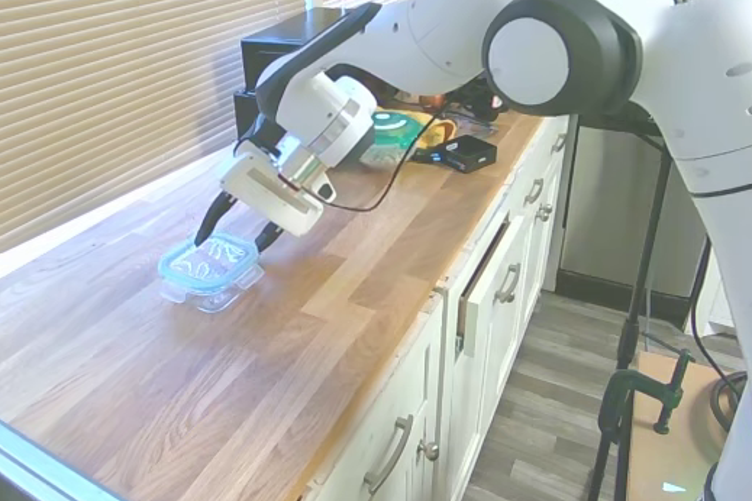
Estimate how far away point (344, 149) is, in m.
0.78
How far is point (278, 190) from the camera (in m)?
0.90
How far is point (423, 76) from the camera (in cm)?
60.5
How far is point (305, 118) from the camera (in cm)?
76.4
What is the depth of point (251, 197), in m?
0.88
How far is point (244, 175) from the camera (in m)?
0.85
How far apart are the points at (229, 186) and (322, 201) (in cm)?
16.3
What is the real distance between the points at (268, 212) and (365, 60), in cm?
34.7
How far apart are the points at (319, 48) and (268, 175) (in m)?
0.26
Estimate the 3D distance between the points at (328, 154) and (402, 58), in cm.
21.5
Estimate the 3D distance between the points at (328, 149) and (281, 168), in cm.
11.4
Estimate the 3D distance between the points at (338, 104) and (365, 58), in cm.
13.9
